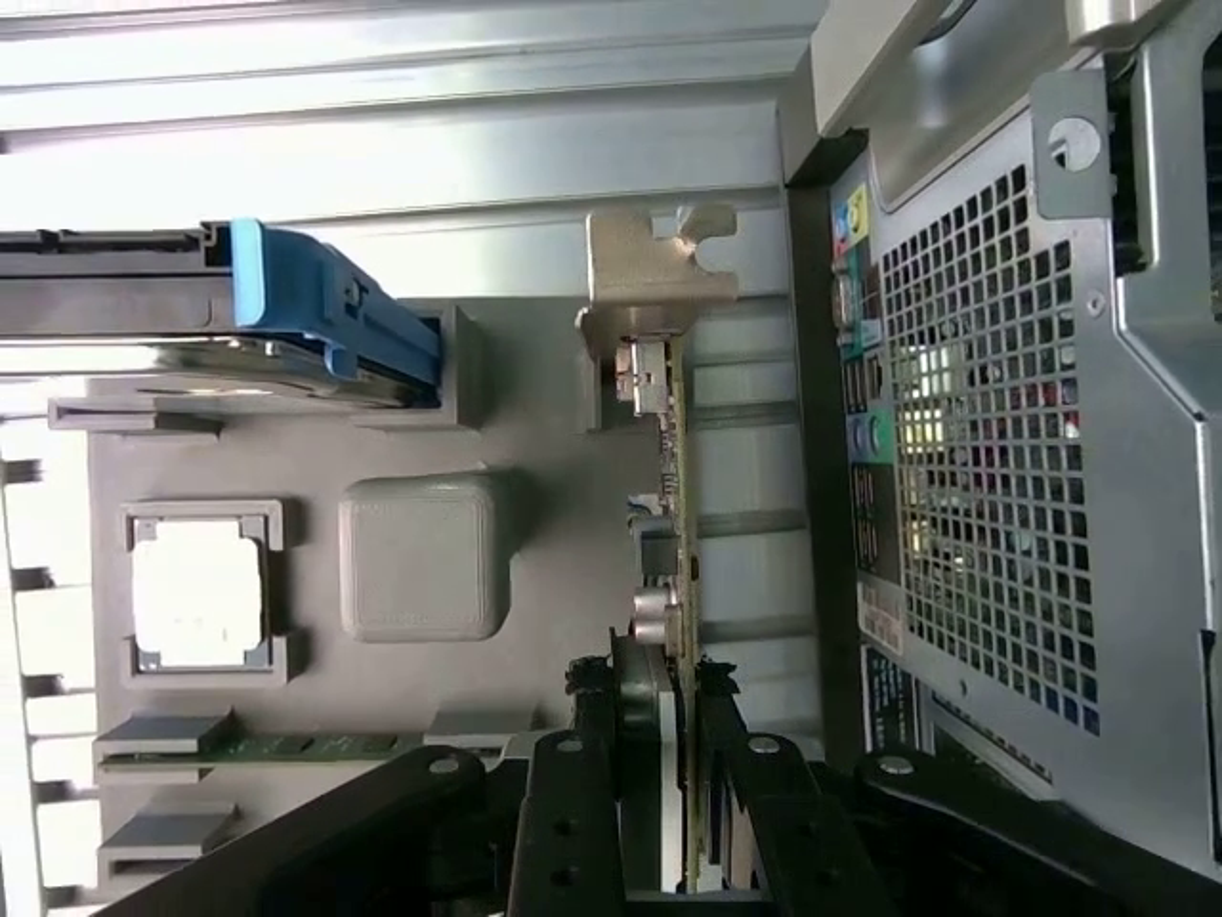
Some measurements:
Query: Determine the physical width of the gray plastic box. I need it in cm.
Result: 2.9 centimetres wide.
